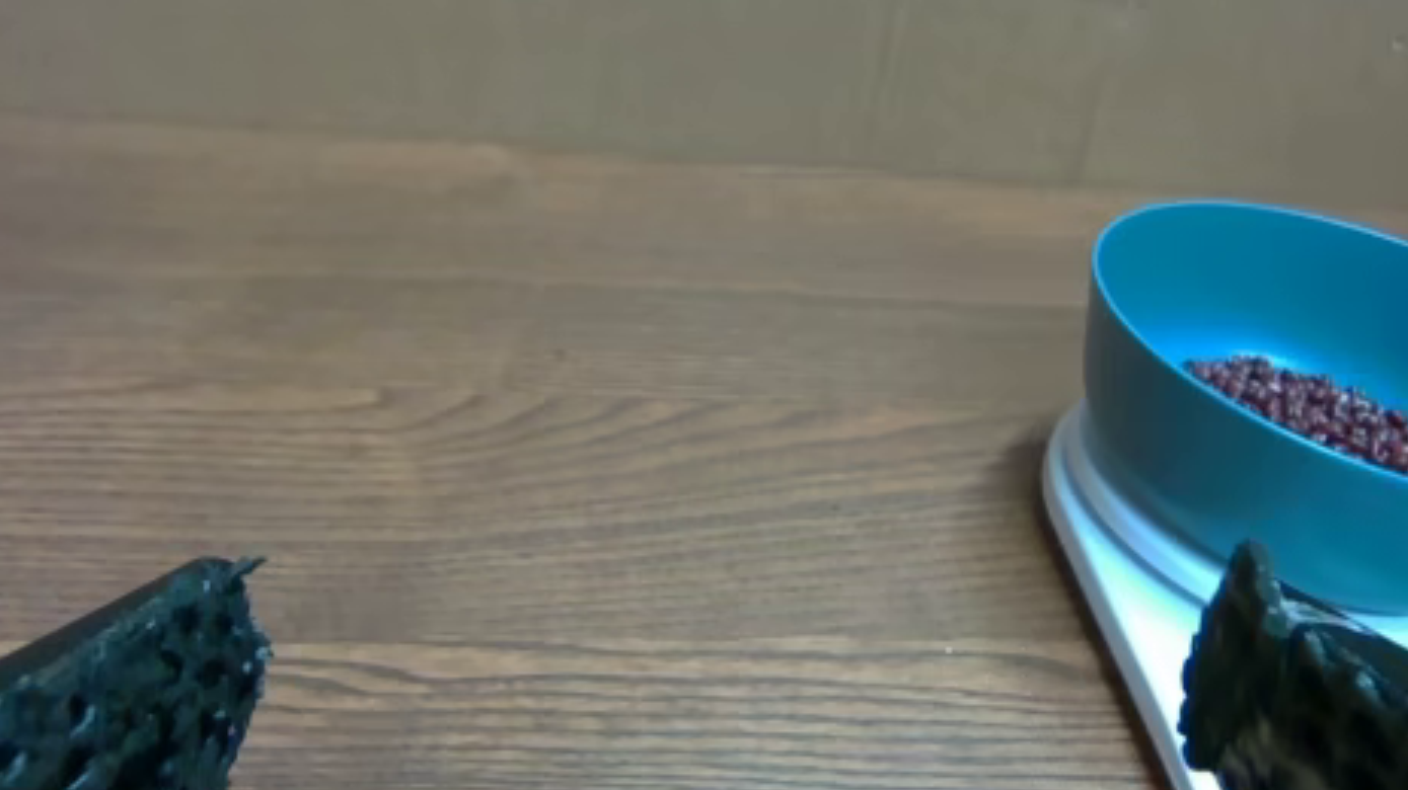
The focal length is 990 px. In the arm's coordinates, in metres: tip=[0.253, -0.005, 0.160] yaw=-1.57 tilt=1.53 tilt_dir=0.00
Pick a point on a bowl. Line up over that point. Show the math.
Bowl: at (1379, 490)
Spot straight below the gripper: below the image
Offset right in the image ~ 0.173 m
Offset up in the image ~ 0.124 m
Image right, in the arm's axes = (cos(yaw), sin(yaw)) = (cos(-1.57), sin(-1.57)) = (0.001, -1.000)
Image up, in the arm's axes = (-sin(yaw), cos(yaw)) = (1.000, 0.001)
Move = offset right * image right + offset up * image up = 0.173 * (0.001, -1.000) + 0.124 * (1.000, 0.001) = (0.124, -0.173) m
Target = tip + move = (0.253, -0.005) + (0.124, -0.173) = (0.377, -0.178) m
Length of the move = sqrt(0.124**2 + (-0.173)**2) = 0.213 m
Lined up to begin with (within 0.02 m)? 0.213 >= 0.02, so no
